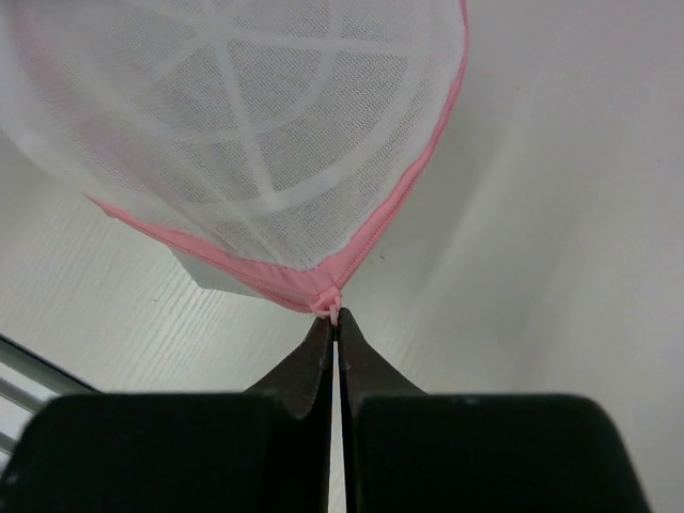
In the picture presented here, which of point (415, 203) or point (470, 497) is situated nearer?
point (470, 497)

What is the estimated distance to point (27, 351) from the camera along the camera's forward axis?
0.27m

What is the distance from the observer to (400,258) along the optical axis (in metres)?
0.28

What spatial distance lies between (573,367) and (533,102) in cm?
18.0

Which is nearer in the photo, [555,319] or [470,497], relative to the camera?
[470,497]

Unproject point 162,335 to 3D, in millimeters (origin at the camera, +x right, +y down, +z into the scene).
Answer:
(-117, 51, 274)

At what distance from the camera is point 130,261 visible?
276mm

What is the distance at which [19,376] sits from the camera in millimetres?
272

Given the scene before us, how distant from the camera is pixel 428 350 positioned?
27.5cm

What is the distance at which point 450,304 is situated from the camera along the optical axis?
0.906 feet

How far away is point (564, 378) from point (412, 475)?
0.955 feet

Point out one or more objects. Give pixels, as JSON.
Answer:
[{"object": "bag", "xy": [257, 139]}]

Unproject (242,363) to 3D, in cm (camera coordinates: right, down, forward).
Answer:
(-6.4, 7.0, 27.4)

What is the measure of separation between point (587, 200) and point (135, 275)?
30.7 cm

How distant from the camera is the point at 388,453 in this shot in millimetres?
31

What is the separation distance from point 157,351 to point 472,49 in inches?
11.57

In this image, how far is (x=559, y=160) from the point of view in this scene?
28.1 centimetres

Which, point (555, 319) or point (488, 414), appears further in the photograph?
point (555, 319)
